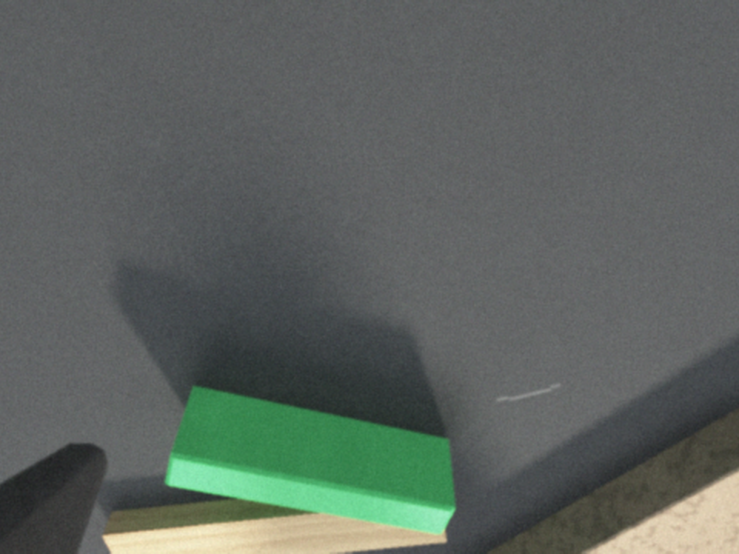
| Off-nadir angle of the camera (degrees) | 33 deg |
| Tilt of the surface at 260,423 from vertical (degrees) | 0 deg |
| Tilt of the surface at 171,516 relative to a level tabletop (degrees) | 90 deg |
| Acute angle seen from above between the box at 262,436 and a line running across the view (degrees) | 16 deg |
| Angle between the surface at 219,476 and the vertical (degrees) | 89 deg |
